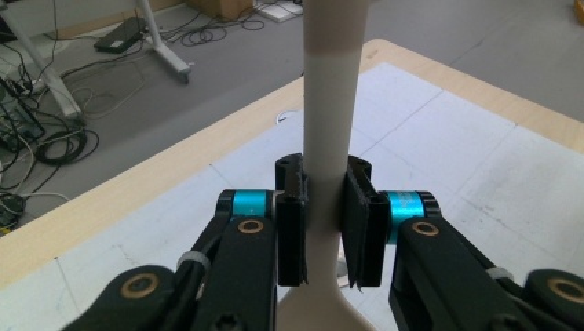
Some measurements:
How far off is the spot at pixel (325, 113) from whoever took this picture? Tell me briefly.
Roughly 8.3cm from the viewpoint.
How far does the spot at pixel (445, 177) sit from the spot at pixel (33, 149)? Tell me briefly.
Estimated: 165.3cm.
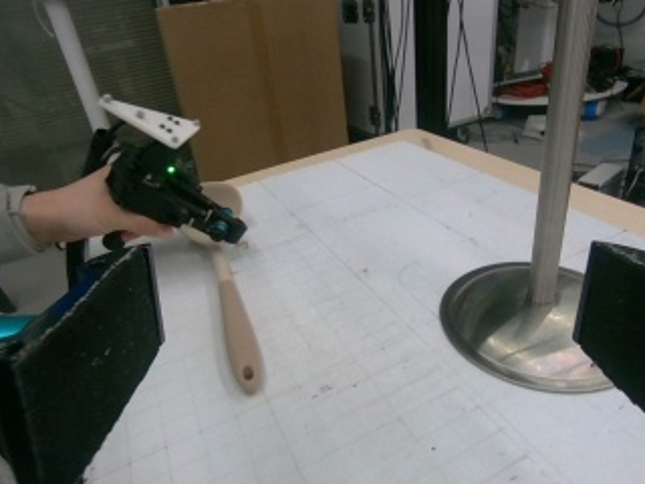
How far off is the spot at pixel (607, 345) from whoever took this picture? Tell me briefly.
Roughly 8.2cm from the viewpoint.
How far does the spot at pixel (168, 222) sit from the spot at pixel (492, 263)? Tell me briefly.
Estimated: 31.2cm.
